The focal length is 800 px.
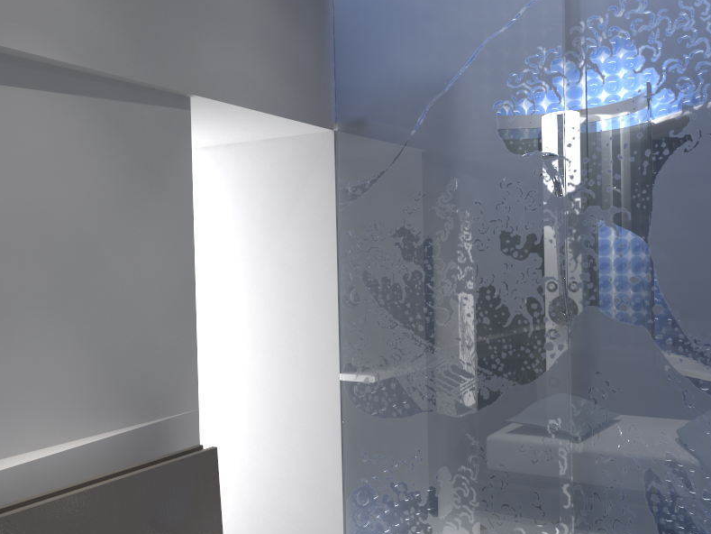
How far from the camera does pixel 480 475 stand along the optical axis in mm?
3274

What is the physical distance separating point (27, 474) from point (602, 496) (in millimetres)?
2040

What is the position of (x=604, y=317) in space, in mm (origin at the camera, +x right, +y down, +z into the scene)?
(914, 185, 2995)

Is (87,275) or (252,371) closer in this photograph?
(87,275)

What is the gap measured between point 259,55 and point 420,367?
144 centimetres

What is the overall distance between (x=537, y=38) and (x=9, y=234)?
2.07 m

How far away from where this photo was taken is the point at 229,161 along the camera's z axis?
3.93 metres

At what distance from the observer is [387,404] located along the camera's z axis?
3.48 m

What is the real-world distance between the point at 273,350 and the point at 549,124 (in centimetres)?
163

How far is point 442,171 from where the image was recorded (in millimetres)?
3333

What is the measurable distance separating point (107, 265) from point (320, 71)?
1504 mm

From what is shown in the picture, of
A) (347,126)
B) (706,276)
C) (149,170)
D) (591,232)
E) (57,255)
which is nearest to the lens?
(57,255)

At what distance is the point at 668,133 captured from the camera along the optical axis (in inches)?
113

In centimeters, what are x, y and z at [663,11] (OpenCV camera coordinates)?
(108, -90, 288)

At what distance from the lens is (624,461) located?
2970mm

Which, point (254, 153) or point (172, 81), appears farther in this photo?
point (254, 153)

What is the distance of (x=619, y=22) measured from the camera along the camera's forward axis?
2951 mm

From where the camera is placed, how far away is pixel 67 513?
202 centimetres

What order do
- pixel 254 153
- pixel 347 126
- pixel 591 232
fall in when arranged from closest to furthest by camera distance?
pixel 591 232 < pixel 347 126 < pixel 254 153

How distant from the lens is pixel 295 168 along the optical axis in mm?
3729

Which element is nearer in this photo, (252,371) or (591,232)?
(591,232)

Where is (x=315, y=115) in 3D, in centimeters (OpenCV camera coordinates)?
(-17, -66, 348)

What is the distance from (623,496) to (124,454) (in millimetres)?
1796
